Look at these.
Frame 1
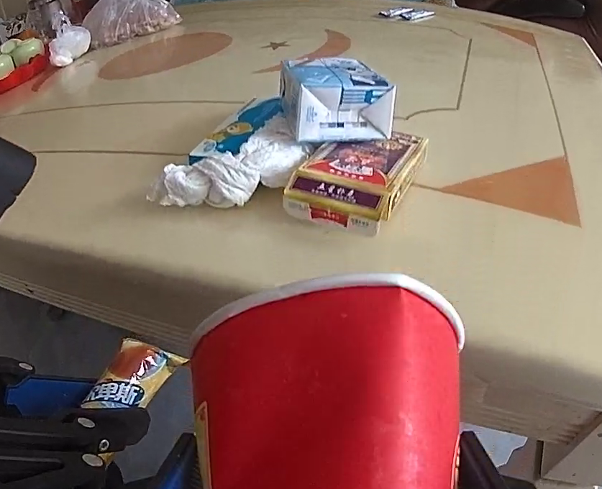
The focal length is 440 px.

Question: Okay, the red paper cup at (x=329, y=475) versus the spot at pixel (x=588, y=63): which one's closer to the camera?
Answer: The red paper cup at (x=329, y=475).

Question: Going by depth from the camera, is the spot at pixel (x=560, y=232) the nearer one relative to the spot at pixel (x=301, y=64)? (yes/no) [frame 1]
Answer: Yes.

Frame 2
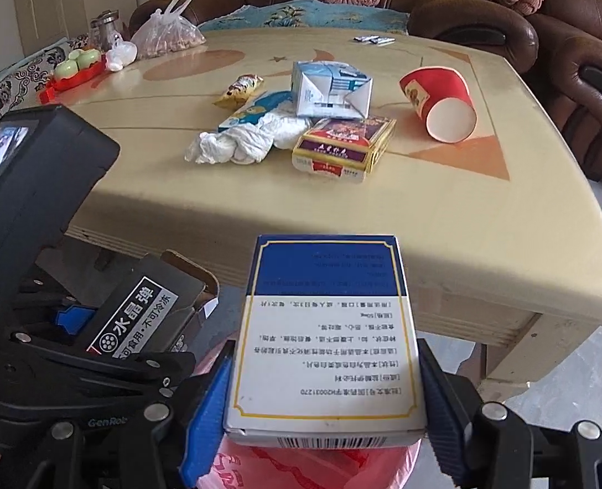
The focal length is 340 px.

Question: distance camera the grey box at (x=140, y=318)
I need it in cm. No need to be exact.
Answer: 17 centimetres.

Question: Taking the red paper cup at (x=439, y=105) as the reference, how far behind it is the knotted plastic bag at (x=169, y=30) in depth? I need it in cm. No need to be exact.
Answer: 39 centimetres.

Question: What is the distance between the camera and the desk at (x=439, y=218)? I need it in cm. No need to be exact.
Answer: 23 centimetres.

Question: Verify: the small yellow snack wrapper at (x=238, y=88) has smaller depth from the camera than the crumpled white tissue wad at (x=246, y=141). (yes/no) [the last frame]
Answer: No.

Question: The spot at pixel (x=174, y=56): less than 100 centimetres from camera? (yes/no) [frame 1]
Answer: Yes.

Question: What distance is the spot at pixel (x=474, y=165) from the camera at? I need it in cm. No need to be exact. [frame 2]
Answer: 28 centimetres.

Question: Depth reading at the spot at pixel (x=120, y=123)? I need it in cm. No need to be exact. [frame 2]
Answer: 39 centimetres.

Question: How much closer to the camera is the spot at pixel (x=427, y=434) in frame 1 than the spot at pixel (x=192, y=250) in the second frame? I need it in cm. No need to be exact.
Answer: 20 centimetres.

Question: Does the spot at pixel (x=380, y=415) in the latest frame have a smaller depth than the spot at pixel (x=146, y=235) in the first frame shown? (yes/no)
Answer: Yes.

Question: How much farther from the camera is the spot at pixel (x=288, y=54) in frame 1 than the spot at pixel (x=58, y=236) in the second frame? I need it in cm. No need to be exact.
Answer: 44 centimetres.

